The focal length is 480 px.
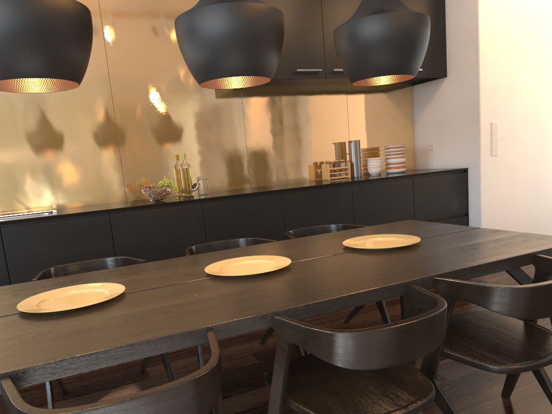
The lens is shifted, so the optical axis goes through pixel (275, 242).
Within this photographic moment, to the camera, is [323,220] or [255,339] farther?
[323,220]

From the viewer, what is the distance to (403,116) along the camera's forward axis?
4859mm

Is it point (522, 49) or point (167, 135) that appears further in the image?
point (522, 49)

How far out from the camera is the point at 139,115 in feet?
12.4

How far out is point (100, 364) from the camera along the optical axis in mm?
1188

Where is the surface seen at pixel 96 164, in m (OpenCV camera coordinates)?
(-1.39, -0.61, 3.70)

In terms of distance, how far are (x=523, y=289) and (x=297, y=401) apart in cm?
75

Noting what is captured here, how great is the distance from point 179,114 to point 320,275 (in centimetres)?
265

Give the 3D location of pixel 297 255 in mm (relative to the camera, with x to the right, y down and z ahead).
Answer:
(95, 58, 2130)

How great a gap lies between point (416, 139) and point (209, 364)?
439 centimetres

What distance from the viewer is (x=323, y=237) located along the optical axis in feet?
8.32

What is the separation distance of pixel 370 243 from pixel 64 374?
149 cm

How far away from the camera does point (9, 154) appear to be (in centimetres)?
344

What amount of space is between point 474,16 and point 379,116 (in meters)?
1.16

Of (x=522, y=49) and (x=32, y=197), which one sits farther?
(x=522, y=49)

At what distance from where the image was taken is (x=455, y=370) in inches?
93.7

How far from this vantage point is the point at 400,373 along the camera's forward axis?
1.53m

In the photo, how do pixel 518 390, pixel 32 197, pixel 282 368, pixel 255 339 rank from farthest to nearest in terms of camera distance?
1. pixel 32 197
2. pixel 255 339
3. pixel 518 390
4. pixel 282 368

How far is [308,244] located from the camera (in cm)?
239

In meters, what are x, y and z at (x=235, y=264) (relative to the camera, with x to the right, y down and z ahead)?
(-0.17, 0.09, 2.05)

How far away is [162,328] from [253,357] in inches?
59.9

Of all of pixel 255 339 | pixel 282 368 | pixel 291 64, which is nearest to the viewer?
pixel 282 368

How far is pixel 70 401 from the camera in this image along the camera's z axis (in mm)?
2407
